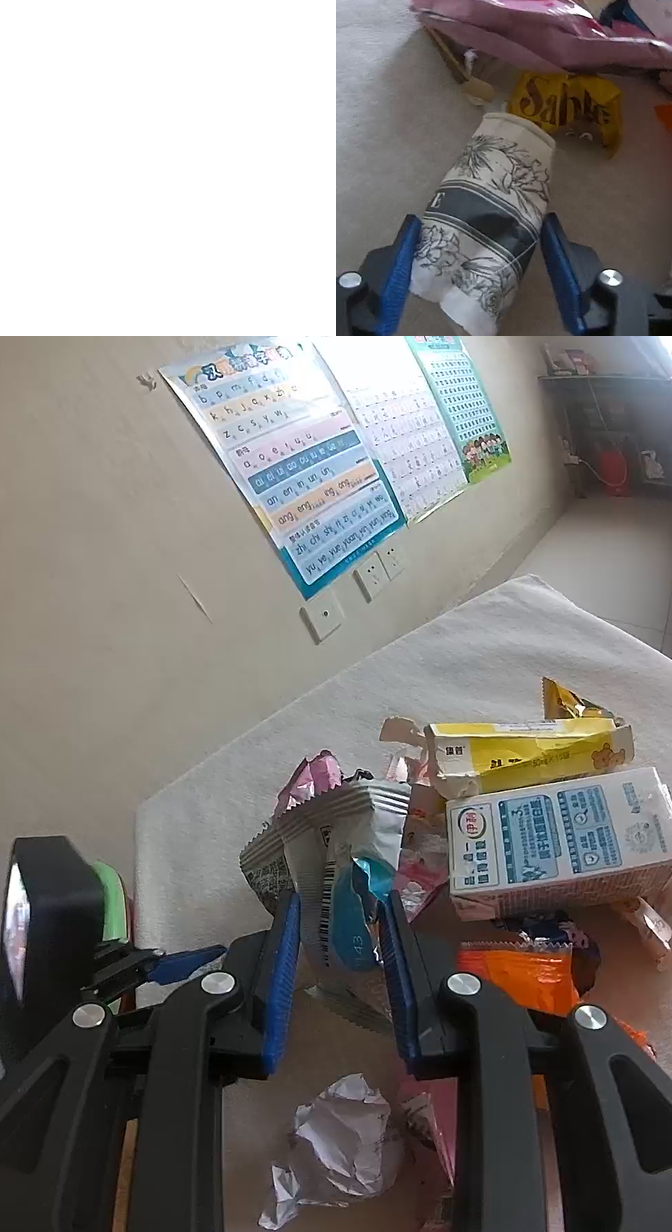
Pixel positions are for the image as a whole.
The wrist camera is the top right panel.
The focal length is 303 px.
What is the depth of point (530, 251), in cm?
10.8
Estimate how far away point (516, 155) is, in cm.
11.8
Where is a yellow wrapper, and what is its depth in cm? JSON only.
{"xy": [567, 107], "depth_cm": 14.9}
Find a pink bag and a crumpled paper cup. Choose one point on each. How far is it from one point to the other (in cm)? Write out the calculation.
Pink bag: at (533, 17), depth: about 11.6 cm
Crumpled paper cup: at (489, 220), depth: about 10.5 cm
Difference across the image: about 8.1 cm
Depth difference = 11.6 - 10.5 = 1.1 cm
Straight-line distance = sqrt(difference across the image^2 + depth difference^2) = sqrt(8.1^2 + 1.1^2) = 8.2 cm
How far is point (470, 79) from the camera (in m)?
0.165
